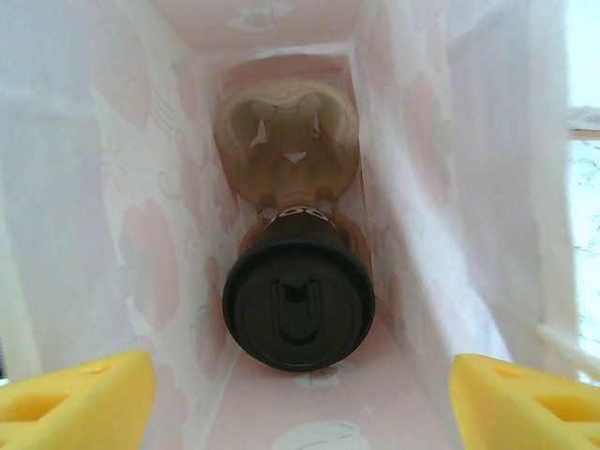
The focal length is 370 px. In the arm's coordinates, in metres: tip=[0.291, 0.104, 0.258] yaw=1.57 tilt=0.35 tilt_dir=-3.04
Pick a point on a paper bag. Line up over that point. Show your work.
Paper bag: at (89, 187)
Where the gripper would land: (309, 279)
Offset right in the image ≈ -0.066 m
Offset up in the image ≈ 0.047 m
Image right, in the arm's axes = (cos(yaw), sin(yaw)) = (cos(1.57), sin(1.57)) = (0.001, 1.000)
Image up, in the arm's axes = (-sin(yaw), cos(yaw)) = (-1.000, 0.001)
Move = offset right × image right + offset up × image up = -0.066 × (0.001, 1.000) + 0.047 × (-1.000, 0.001) = (-0.047, -0.066) m
New position = tip + move = (0.291, 0.104) + (-0.047, -0.066) = (0.244, 0.038) m
Distance to move = √((-0.047)² + (-0.066)²) = 0.081 m
Lined up before the move (within 0.02 m)? 0.081 ≥ 0.02, so no
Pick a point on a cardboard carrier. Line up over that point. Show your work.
Cardboard carrier: at (286, 127)
Where the gripper would land: (309, 279)
Offset right in the image ≈ -0.023 m
Offset up in the image ≈ 0.103 m
Image right, in the arm's axes = (cos(yaw), sin(yaw)) = (cos(1.57), sin(1.57)) = (0.001, 1.000)
Image up, in the arm's axes = (-sin(yaw), cos(yaw)) = (-1.000, 0.001)
Move = offset right × image right + offset up × image up = -0.023 × (0.001, 1.000) + 0.103 × (-1.000, 0.001) = (-0.103, -0.023) m
New position = tip + move = (0.291, 0.104) + (-0.103, -0.023) = (0.188, 0.081) m
Distance to move = √((-0.103)² + (-0.023)²) = 0.106 m
Lined up before the move (within 0.02 m)? 0.106 ≥ 0.02, so no
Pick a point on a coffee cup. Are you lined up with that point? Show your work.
Coffee cup: at (298, 304)
Where the gripper would land: (309, 279)
Offset right in the image ≈ -0.006 m
Offset up in the image ≈ -0.016 m
Image right, in the arm's axes = (cos(yaw), sin(yaw)) = (cos(1.57), sin(1.57)) = (0.001, 1.000)
Image up, in the arm's axes = (-sin(yaw), cos(yaw)) = (-1.000, 0.001)
Move = offset right × image right + offset up × image up = -0.006 × (0.001, 1.000) + (-0.016) × (-1.000, 0.001) = (0.016, -0.006) m
New position = tip + move = (0.291, 0.104) + (0.016, -0.006) = (0.307, 0.098) m
Distance to move = √(0.016² + (-0.006)²) = 0.017 m
Lined up (within 0.02 m)? 0.017 < 0.02, so yes
